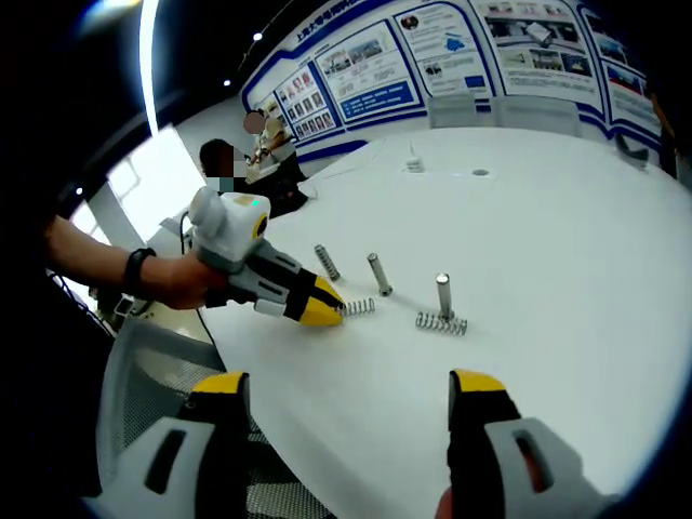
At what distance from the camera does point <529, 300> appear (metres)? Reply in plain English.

Point <529, 300> lies at roughly 0.18 m from the camera.

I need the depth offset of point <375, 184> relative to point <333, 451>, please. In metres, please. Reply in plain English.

With point <333, 451> set to zero depth, point <375, 184> sits at 0.41 m.

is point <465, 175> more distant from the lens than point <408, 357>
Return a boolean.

True

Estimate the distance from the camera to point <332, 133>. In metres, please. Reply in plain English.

The distance between the camera and point <332, 133> comes out to 2.80 m.

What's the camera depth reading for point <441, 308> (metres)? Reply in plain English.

From where the picture was taken, point <441, 308> is about 0.21 m away.

